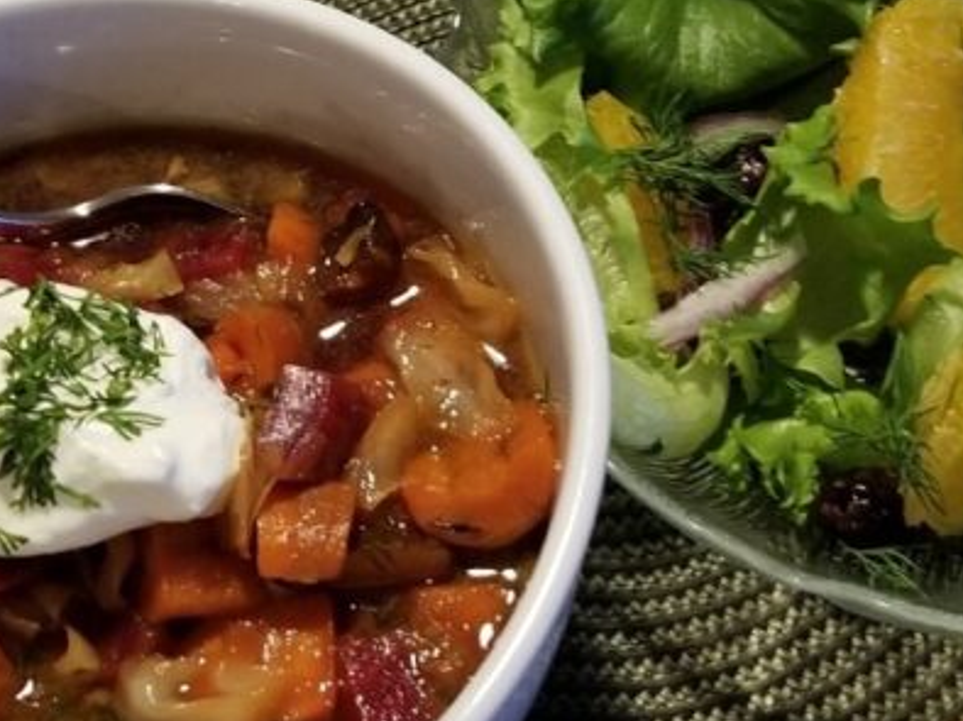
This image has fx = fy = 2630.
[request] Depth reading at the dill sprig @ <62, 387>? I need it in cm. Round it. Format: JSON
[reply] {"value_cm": 34}
